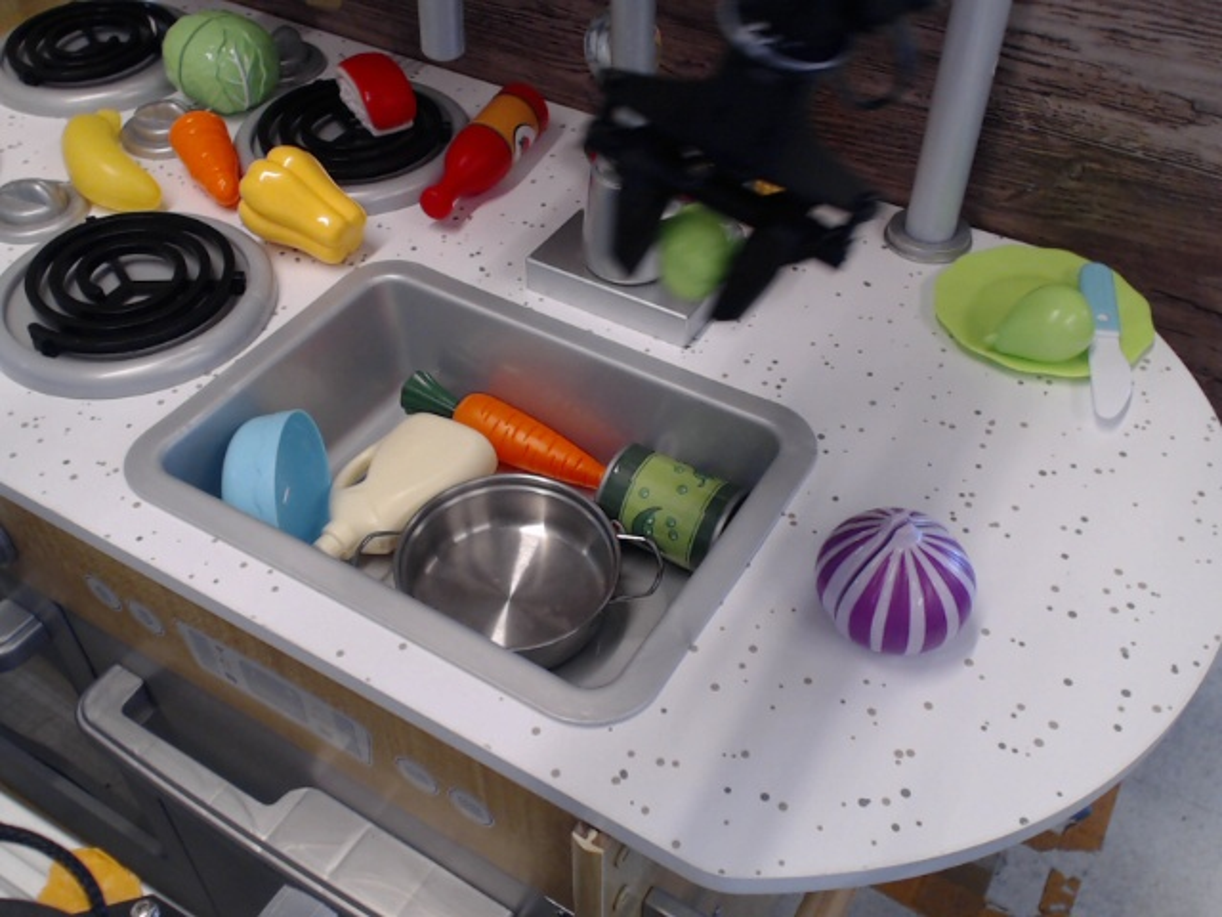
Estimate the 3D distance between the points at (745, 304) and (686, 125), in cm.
6.7
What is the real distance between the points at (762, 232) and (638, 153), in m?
0.050
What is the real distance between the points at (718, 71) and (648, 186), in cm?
5.0
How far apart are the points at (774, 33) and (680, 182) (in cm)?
7.1
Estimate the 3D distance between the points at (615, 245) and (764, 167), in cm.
7.0
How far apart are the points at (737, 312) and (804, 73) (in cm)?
10.0
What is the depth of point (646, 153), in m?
0.394
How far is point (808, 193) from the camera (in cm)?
37.9
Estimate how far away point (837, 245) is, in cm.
39.3
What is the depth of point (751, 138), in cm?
36.7
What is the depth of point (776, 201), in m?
0.401
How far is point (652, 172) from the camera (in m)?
0.391
